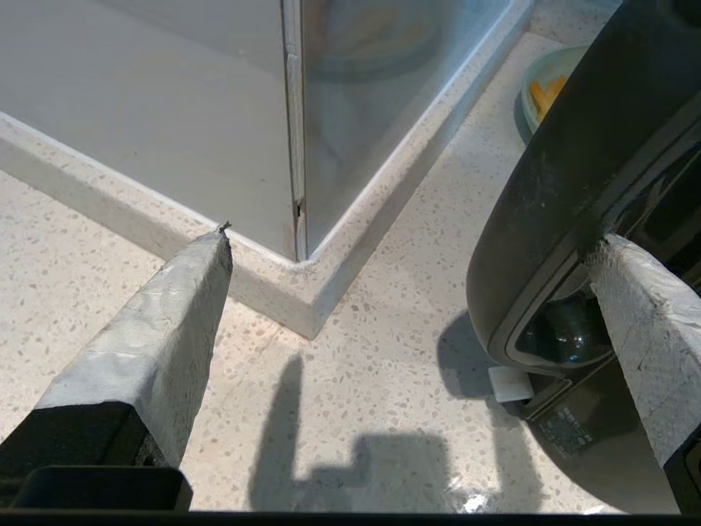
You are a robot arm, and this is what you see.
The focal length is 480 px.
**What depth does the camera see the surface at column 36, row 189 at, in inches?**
12.3 inches

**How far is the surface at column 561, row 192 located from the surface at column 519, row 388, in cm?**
14.3 centimeters

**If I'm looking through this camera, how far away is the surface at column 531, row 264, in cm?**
12.5 centimeters

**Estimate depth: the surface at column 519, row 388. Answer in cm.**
22.6 centimeters

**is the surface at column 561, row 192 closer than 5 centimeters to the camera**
no

